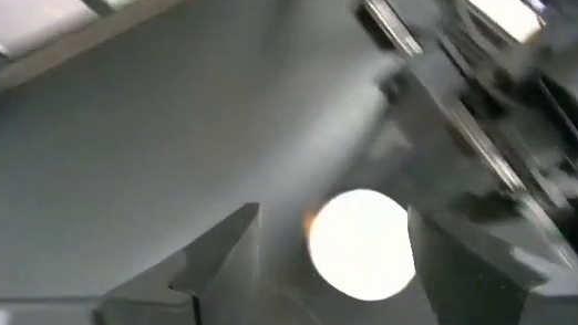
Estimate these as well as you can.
Query: What's the distance from my viewpoint to the surface at (x=355, y=146)?
Result: approximately 35.1 cm
Query: What's the distance from my viewpoint to the surface at (x=235, y=282)?
Result: approximately 8.0 cm
Query: What's the distance from my viewpoint to the surface at (x=82, y=181)?
Result: approximately 28.2 cm
Query: What's the distance from my viewpoint to the surface at (x=565, y=63)?
Result: approximately 13.0 cm
Query: What's the distance from my viewpoint to the surface at (x=205, y=213)?
Result: approximately 29.3 cm
Query: What's the distance from my viewpoint to the surface at (x=460, y=313)?
Result: approximately 7.7 cm
